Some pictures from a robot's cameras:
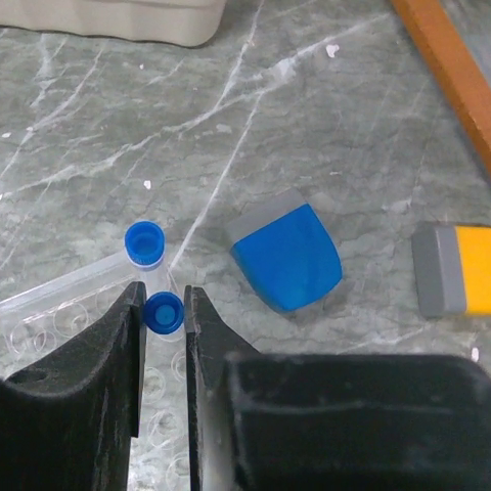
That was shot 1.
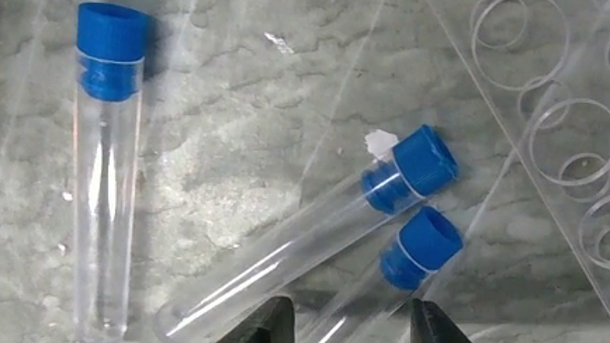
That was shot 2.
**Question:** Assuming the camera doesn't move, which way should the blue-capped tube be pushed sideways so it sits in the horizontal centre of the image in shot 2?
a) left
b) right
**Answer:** a

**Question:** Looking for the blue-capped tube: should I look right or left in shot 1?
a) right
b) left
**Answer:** b

